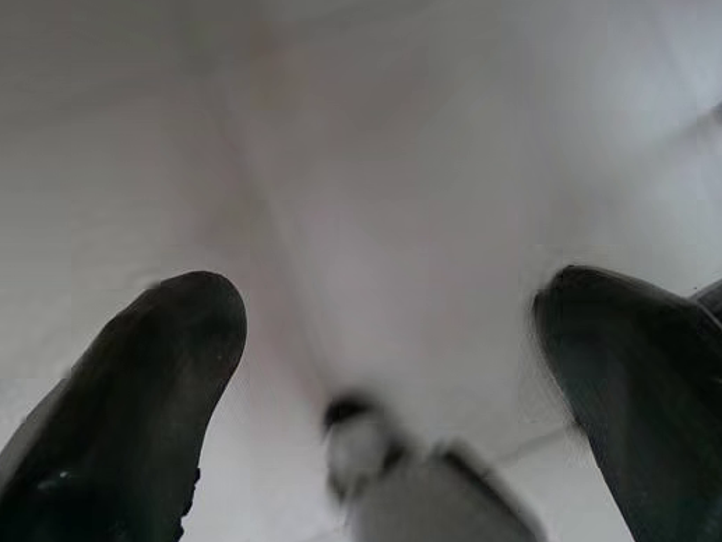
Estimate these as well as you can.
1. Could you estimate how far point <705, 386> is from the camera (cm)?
Depth: 6.5cm.
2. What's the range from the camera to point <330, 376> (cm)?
About 63.1cm from the camera.
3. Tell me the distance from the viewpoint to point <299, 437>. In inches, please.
The depth is 24.2in.
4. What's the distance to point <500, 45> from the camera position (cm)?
It's 80.9cm away.
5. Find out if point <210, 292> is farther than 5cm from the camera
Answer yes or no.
yes
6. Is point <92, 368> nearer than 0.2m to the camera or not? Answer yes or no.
yes
